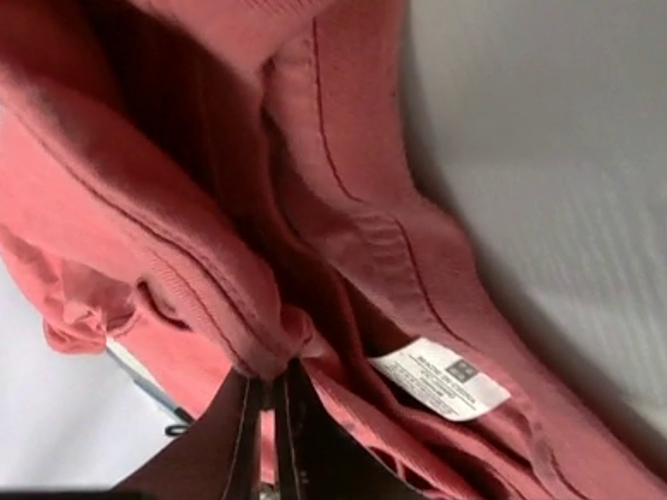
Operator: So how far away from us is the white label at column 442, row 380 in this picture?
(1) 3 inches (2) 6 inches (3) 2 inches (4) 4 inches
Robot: (2)
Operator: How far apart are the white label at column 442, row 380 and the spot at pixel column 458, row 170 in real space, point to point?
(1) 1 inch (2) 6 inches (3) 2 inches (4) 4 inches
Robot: (3)
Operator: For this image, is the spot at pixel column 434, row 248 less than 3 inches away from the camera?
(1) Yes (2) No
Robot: (2)
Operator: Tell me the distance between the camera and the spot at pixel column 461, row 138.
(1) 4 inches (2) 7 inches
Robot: (1)
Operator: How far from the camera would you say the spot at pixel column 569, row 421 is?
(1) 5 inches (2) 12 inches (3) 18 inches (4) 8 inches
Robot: (1)
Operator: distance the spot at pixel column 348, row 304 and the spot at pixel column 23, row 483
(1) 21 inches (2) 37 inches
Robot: (2)
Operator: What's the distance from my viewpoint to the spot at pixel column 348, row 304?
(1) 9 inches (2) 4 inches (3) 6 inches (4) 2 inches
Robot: (3)
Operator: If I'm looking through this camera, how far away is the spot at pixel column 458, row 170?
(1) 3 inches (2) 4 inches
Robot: (2)
